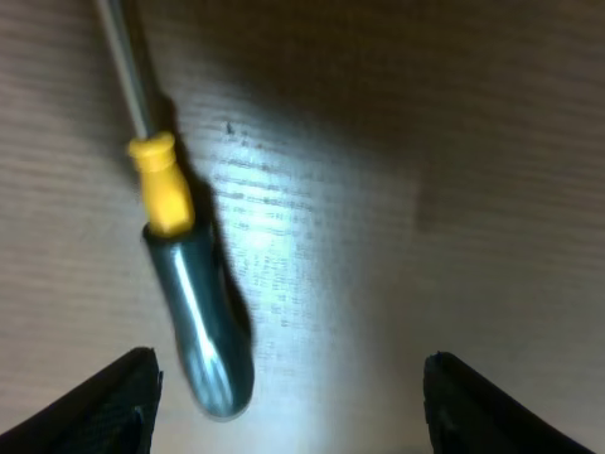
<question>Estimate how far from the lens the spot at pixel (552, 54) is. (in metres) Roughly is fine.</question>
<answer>The spot at pixel (552, 54) sits about 0.10 metres away.</answer>
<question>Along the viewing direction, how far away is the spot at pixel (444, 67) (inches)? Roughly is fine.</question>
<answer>Maybe 4 inches.</answer>
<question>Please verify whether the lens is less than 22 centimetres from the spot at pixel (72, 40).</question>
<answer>yes</answer>
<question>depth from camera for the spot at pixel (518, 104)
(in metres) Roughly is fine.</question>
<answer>The spot at pixel (518, 104) sits about 0.11 metres away.</answer>
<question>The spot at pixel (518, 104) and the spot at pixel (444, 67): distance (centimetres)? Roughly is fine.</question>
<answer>roughly 2 centimetres</answer>
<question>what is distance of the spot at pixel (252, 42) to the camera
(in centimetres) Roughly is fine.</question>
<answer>That's 9 centimetres.</answer>
